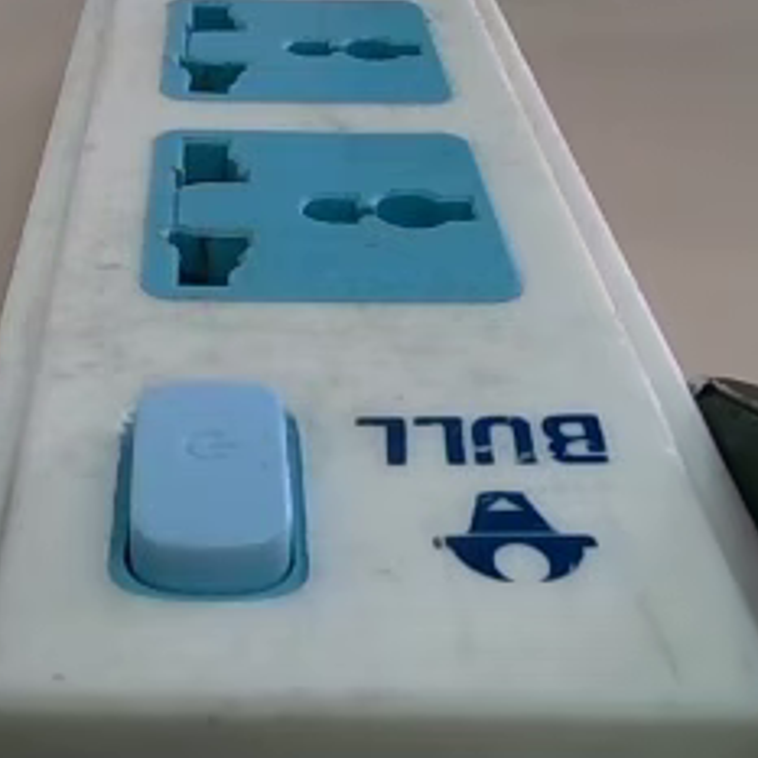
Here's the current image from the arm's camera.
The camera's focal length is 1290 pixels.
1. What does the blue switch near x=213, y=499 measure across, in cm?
1.1 cm
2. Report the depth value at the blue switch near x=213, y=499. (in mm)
About 81 mm from the camera.
